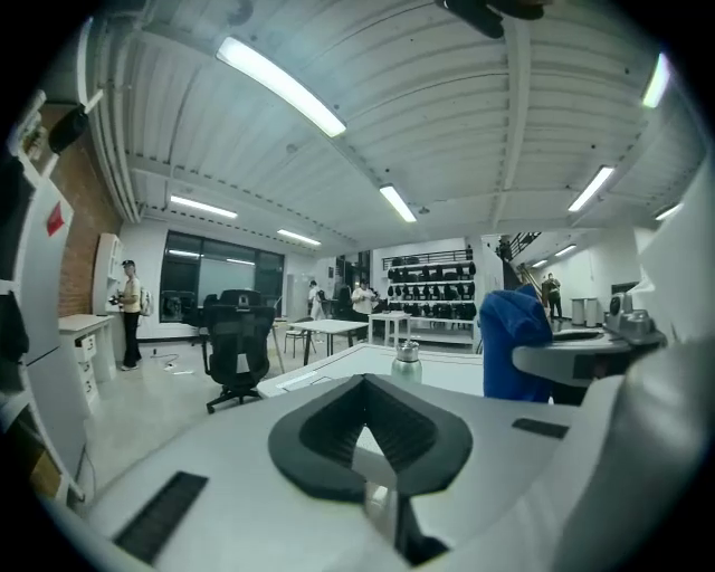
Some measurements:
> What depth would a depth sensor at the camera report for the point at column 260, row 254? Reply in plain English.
Relative to the camera, the point at column 260, row 254 sits at a depth of 13.7 ft.
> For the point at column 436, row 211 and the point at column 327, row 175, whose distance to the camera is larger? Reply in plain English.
Comparing how far the point at column 436, row 211 and the point at column 327, row 175 are from the camera, the farther is the point at column 436, row 211.
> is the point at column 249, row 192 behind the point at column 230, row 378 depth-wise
Yes.
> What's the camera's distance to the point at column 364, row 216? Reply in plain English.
The distance between the lens and the point at column 364, row 216 is 11.5 ft.
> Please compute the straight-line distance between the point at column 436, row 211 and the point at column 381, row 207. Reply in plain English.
The actual distance between the point at column 436, row 211 and the point at column 381, row 207 is close to 3.7 ft.
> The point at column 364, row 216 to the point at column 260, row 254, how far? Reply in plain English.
The real-world distance between the point at column 364, row 216 and the point at column 260, row 254 is approximately 9.8 ft.
